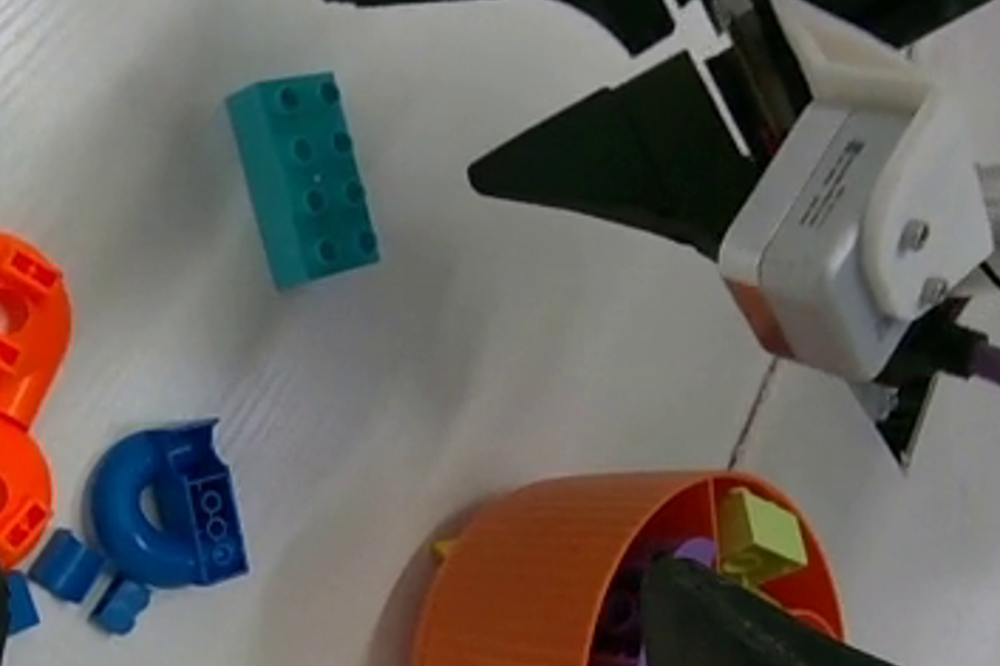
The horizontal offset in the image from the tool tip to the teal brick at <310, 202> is 1.0 cm to the left.
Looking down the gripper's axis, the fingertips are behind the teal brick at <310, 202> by 20.5 cm.
